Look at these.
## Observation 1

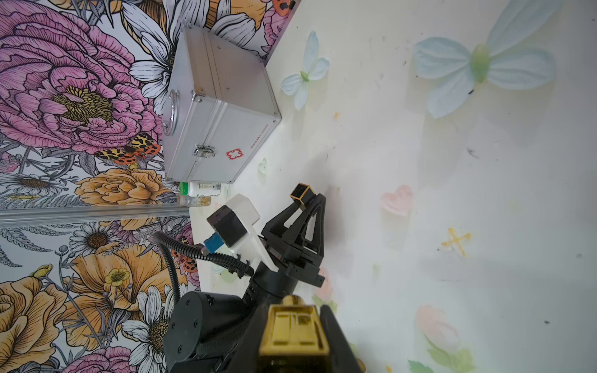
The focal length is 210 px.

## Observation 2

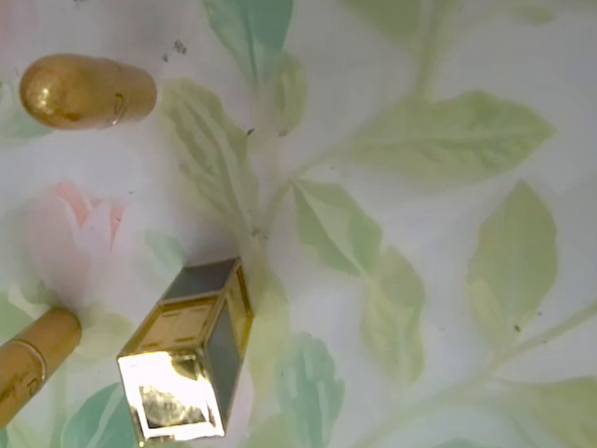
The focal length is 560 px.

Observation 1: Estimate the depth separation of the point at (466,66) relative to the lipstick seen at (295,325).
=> Along the optical axis, the point at (466,66) lies beyond the lipstick seen at (295,325) by 12.2 centimetres.
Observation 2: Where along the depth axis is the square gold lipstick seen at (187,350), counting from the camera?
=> Measured from the camera, the square gold lipstick seen at (187,350) is 13.3 centimetres away.
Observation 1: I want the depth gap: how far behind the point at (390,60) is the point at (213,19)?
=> Depth-wise, the point at (213,19) exceeds the point at (390,60) by 13.0 centimetres.
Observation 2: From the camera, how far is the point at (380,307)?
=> The z-distance from the camera to the point at (380,307) is 20.5 centimetres.
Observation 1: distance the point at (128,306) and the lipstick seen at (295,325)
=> From the point at (128,306) to the lipstick seen at (295,325) it is 91.7 centimetres.
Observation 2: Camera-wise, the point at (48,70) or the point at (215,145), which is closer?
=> For the point at (48,70) versus the point at (215,145), closer to the camera is the point at (48,70).
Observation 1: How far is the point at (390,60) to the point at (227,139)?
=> The 3D distance between the point at (390,60) and the point at (227,139) comes to 30.2 centimetres.
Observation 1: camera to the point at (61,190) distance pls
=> The estimated depth of the point at (61,190) from the camera is 64.1 centimetres.
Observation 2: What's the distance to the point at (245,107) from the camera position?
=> The estimated depth of the point at (245,107) from the camera is 19.2 centimetres.
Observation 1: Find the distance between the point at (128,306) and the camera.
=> The camera sees the point at (128,306) at a depth of 72.4 centimetres.
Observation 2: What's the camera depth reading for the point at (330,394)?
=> The point at (330,394) sits 21.2 centimetres from the camera.
